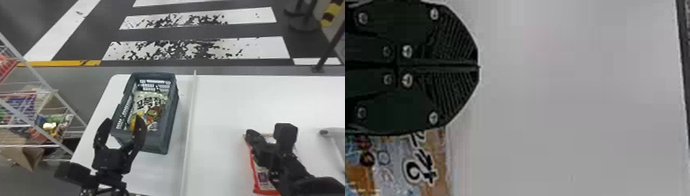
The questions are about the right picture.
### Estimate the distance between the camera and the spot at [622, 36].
35.6 cm or so.

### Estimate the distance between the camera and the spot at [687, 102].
204.5 cm or so.

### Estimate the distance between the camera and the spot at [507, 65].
26.1 cm or so.

